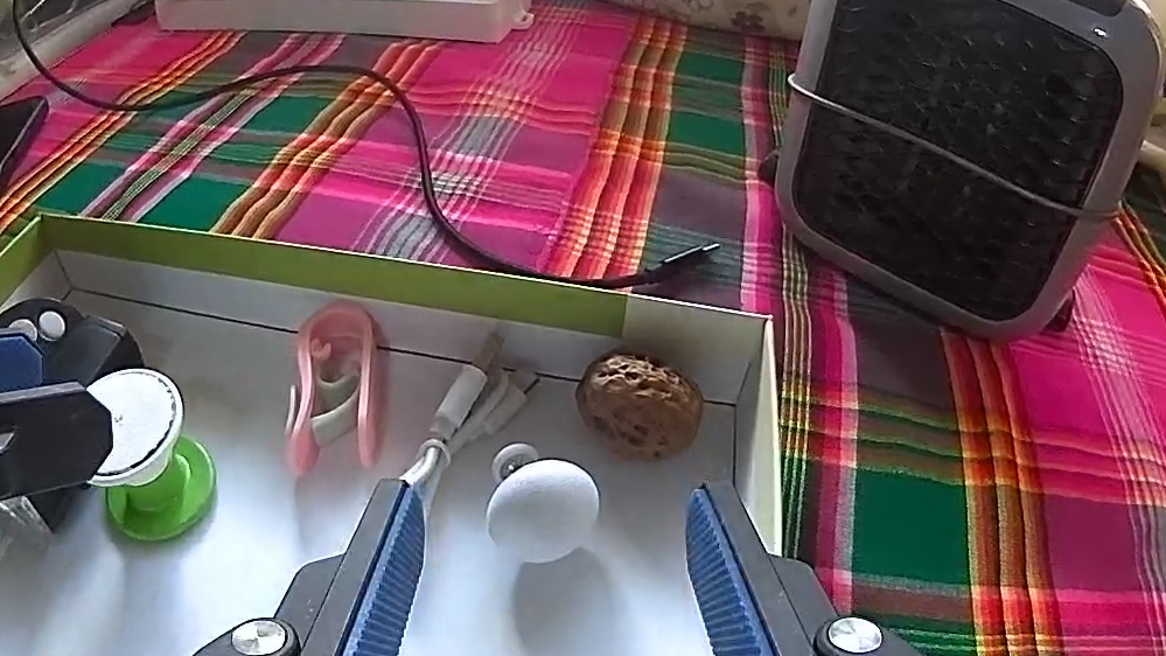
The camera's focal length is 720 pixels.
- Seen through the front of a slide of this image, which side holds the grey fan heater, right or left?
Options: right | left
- right
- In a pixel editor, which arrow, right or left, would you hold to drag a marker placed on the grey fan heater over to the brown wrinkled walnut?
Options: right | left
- left
